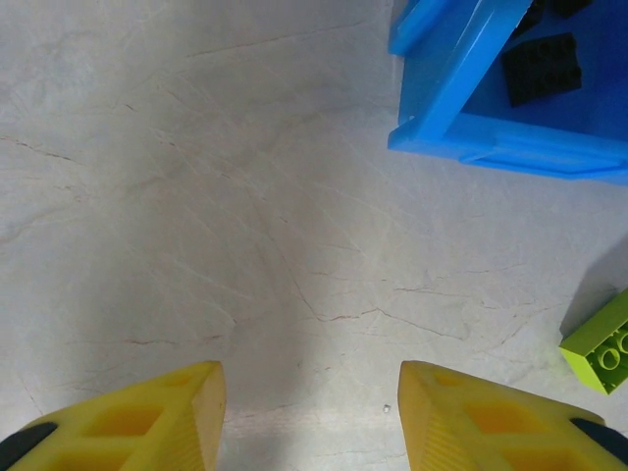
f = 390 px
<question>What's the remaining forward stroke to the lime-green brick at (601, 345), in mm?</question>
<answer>~113 mm</answer>
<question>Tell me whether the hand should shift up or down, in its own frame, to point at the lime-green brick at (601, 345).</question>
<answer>down</answer>
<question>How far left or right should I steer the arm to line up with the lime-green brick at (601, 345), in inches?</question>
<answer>7.1 in to the right</answer>
